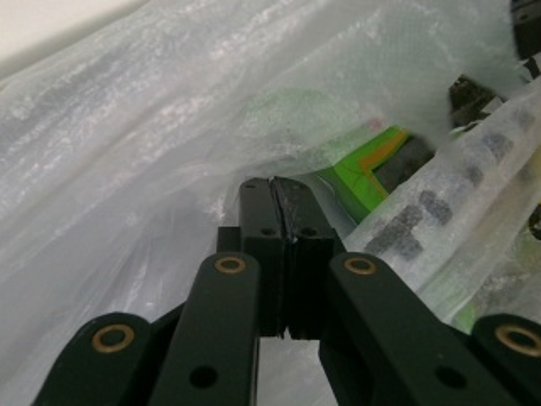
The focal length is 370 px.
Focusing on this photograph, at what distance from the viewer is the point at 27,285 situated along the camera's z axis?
0.286 ft

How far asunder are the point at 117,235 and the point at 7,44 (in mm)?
71

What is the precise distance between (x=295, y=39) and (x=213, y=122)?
0.160ft

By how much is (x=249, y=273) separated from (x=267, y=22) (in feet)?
0.339

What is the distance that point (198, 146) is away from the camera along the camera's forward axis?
0.110 m

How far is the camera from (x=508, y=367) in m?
0.054

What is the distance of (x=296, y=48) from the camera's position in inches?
5.33

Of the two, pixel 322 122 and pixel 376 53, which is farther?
pixel 376 53

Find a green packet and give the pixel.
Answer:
(371, 164)

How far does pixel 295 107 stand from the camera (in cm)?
12.8

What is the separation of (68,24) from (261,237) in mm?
99

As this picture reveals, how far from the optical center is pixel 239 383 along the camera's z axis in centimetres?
4.8

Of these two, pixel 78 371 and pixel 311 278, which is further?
pixel 311 278

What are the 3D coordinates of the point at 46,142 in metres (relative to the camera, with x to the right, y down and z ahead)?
(-0.059, -0.016, 0.092)

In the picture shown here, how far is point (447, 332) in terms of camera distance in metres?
0.056

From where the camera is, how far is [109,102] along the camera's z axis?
0.100m

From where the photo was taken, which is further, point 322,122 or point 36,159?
point 322,122

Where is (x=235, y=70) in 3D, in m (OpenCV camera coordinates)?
(-0.012, -0.044, 0.121)
